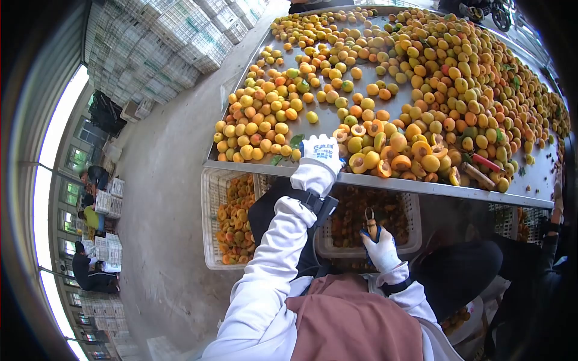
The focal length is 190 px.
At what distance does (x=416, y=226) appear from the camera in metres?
0.49

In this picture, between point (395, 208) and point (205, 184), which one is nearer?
point (395, 208)

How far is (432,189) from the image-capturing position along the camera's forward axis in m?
0.34

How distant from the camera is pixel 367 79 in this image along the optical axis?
1.815 feet

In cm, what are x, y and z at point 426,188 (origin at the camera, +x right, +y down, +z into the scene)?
(30.0, 2.0, 34.8)

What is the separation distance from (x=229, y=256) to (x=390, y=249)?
68.4 centimetres

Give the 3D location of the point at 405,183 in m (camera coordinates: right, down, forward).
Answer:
(0.248, 0.008, 0.365)

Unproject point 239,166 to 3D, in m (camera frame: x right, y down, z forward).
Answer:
(-0.181, -0.043, 0.570)

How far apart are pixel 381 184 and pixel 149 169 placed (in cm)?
238.3

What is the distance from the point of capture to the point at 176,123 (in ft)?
5.59

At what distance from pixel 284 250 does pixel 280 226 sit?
0.05 m

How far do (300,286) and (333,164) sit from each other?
12.87 inches

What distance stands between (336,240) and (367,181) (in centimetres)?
41.4

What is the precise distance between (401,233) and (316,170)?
481 mm

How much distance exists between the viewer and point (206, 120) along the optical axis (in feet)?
4.82

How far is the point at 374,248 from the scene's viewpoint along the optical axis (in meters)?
0.38

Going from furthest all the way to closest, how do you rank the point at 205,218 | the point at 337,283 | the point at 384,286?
the point at 205,218
the point at 337,283
the point at 384,286

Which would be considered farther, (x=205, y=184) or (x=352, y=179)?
(x=205, y=184)

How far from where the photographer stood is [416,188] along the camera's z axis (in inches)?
14.02

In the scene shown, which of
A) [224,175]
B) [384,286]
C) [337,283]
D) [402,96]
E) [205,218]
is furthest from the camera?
[224,175]

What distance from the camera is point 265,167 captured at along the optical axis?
52.6cm

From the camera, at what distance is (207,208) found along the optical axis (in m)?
0.85

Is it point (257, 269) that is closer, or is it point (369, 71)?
point (257, 269)
